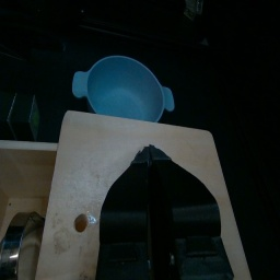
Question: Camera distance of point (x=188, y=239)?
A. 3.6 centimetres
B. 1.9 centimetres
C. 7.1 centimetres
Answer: C. 7.1 centimetres

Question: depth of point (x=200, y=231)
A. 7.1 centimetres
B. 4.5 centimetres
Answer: A. 7.1 centimetres

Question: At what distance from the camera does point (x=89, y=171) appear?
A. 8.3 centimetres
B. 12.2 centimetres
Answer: B. 12.2 centimetres

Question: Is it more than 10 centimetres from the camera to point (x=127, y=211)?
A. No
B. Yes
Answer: A. No

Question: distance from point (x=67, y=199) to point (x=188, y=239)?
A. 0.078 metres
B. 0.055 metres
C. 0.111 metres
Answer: A. 0.078 metres

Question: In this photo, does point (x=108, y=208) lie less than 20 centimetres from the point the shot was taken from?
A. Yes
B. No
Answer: A. Yes

